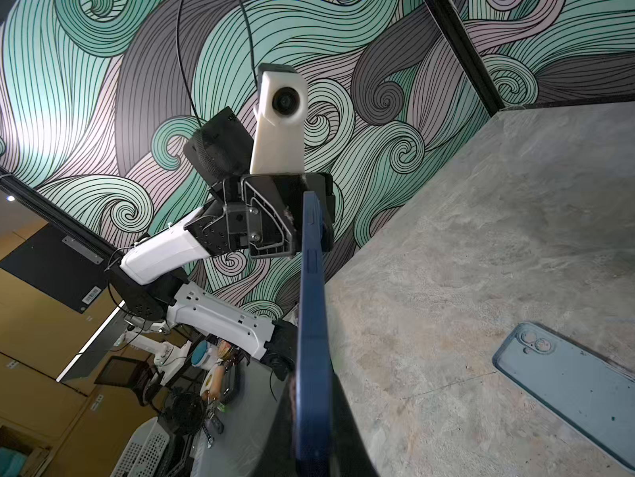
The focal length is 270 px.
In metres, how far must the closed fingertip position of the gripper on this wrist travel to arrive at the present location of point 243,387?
0.81

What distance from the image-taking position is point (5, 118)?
0.60 meters

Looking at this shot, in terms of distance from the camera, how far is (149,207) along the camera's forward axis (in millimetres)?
721

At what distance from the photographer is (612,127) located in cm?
46.2

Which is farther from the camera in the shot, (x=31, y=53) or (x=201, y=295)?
(x=31, y=53)

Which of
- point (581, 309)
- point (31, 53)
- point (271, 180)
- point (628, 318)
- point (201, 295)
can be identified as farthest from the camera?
point (31, 53)

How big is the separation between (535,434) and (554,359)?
8.3 cm

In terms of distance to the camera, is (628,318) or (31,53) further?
(31,53)

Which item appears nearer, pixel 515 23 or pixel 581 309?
pixel 581 309

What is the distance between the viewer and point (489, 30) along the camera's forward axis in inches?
24.90

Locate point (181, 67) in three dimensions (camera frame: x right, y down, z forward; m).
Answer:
(-0.322, -0.380, 0.622)

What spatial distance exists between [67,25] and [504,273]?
0.99 meters

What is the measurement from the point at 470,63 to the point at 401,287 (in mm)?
596

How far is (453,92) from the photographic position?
75.3 cm

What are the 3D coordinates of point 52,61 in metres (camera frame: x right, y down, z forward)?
(-0.597, -0.373, 0.582)

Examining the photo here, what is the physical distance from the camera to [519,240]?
0.46 meters

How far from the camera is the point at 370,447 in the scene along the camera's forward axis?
41.8 cm

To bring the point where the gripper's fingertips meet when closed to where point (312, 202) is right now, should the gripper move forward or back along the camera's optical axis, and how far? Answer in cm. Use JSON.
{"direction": "forward", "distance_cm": 4.8}

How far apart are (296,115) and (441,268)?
17.43 inches

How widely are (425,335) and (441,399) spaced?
3.97 inches

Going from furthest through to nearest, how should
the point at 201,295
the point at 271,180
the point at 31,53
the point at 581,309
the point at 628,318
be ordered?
the point at 31,53, the point at 201,295, the point at 581,309, the point at 628,318, the point at 271,180

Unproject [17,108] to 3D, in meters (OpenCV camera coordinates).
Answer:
(-0.697, -0.282, 0.601)

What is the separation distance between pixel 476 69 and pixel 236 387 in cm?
107.5

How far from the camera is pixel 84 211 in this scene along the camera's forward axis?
2.284ft

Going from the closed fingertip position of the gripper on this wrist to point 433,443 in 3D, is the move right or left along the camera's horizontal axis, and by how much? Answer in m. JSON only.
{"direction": "right", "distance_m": 0.156}

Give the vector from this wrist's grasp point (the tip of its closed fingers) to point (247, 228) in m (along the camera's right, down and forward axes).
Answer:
(-0.062, -0.058, 0.152)

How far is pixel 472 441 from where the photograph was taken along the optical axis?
13.18 inches
